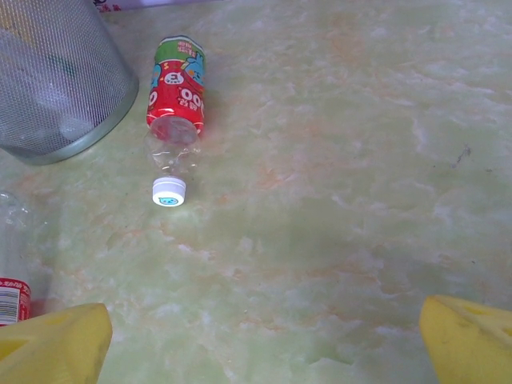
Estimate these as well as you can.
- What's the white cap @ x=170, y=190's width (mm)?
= 29
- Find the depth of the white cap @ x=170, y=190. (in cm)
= 28.9
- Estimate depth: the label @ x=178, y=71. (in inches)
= 13.3
